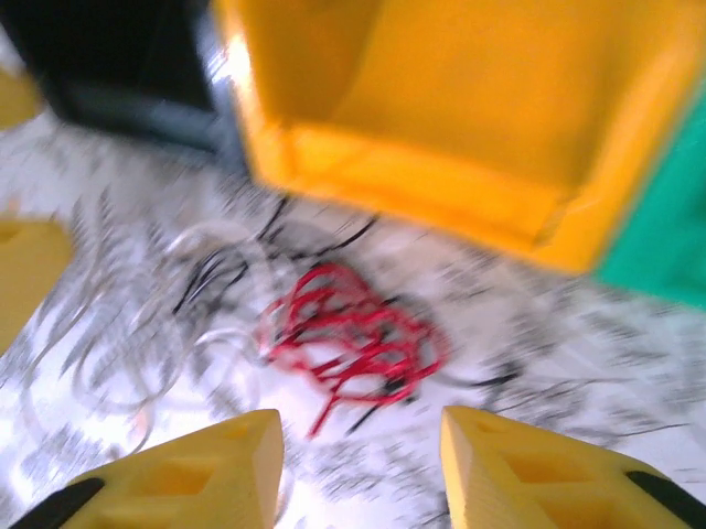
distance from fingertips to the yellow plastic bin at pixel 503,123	12.9 centimeters
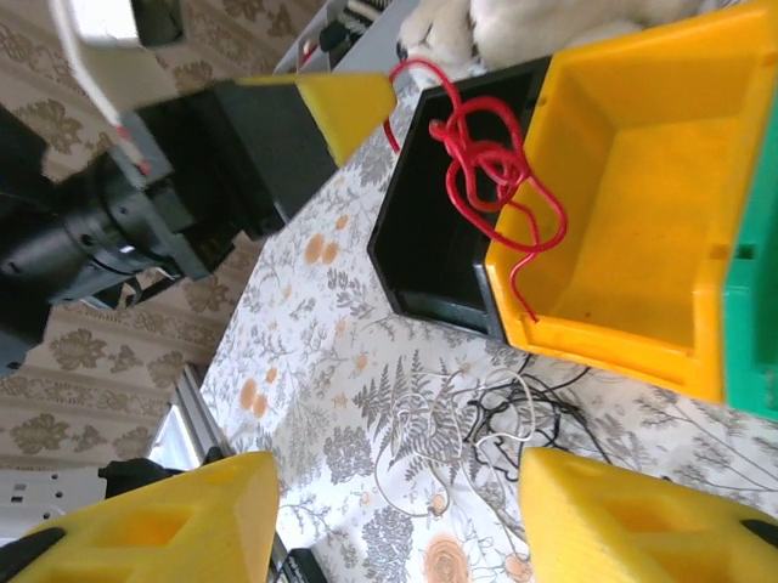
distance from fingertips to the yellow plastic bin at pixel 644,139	30.5 centimeters
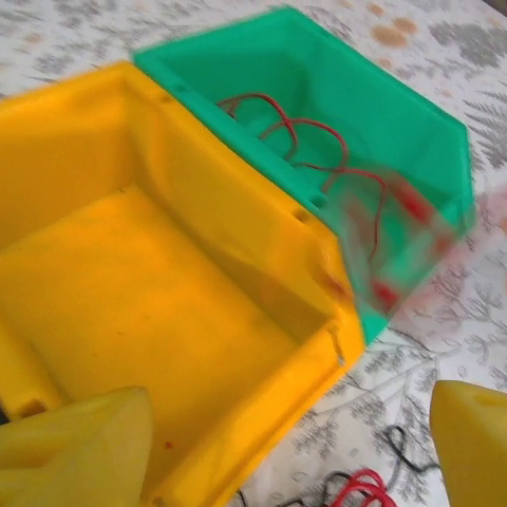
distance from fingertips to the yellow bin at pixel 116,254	16.5 centimeters
